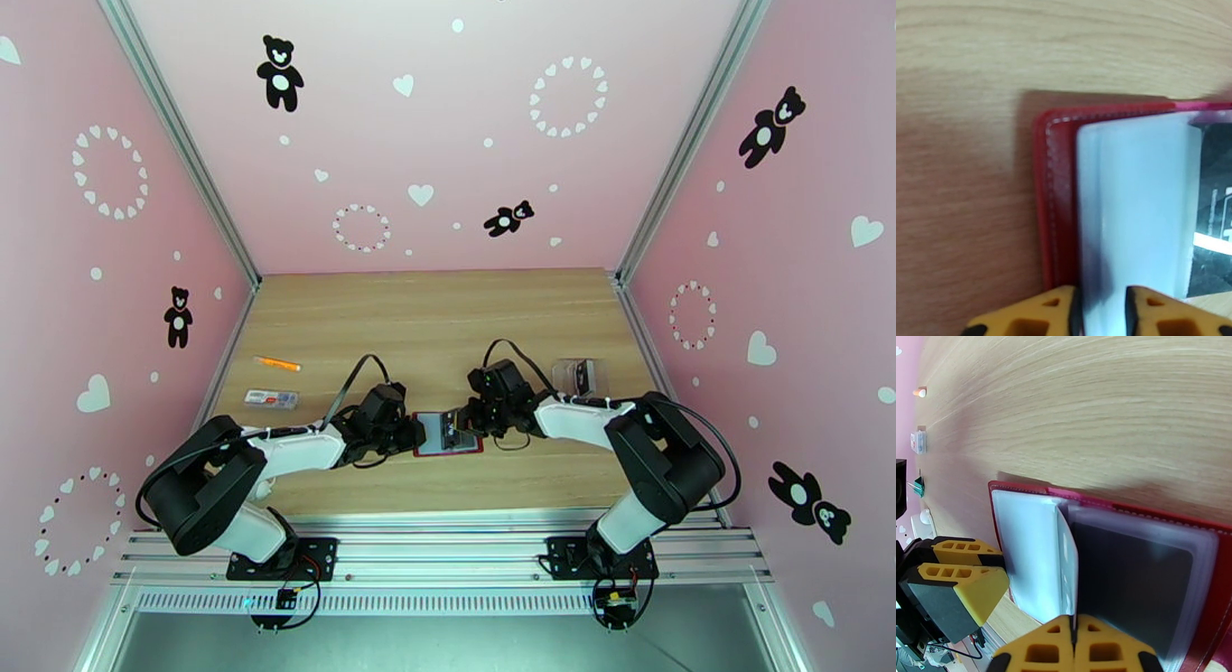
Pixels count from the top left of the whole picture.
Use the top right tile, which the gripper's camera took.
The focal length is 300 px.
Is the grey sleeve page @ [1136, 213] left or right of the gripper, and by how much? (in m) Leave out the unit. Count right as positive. 0.011
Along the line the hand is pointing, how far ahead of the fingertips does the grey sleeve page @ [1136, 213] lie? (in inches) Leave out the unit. 0.7
